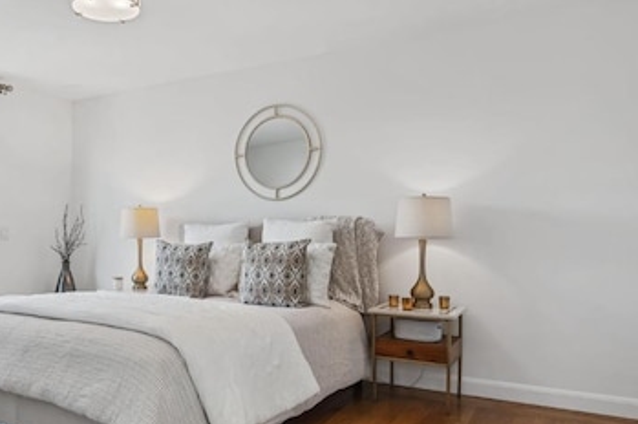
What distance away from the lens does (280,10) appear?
3.44m

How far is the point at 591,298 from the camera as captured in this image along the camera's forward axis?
3524mm

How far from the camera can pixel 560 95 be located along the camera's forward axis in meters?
3.66

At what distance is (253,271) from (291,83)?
172 cm

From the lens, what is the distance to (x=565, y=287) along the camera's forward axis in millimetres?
3579

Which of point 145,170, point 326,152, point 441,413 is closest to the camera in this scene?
point 441,413

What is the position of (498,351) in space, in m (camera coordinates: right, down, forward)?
(1.14, 0.93, 3.70)

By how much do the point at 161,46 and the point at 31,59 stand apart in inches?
44.8

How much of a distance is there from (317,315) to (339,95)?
1849 millimetres

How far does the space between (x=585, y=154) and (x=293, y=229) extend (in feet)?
6.15

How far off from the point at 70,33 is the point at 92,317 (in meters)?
2.34

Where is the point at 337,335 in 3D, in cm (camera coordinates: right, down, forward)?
(9, 75, 324)

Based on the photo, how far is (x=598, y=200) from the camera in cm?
355

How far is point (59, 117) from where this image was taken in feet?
17.3

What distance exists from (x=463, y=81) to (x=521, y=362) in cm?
190

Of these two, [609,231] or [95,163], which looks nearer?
[609,231]

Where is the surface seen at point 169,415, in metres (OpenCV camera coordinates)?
(-0.55, 0.74, 1.83)

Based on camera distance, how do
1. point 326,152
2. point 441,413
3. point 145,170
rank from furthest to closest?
point 145,170
point 326,152
point 441,413

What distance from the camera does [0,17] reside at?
3.24 metres

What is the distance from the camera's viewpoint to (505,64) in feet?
12.4

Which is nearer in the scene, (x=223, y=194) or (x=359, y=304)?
(x=359, y=304)

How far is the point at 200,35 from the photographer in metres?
3.78
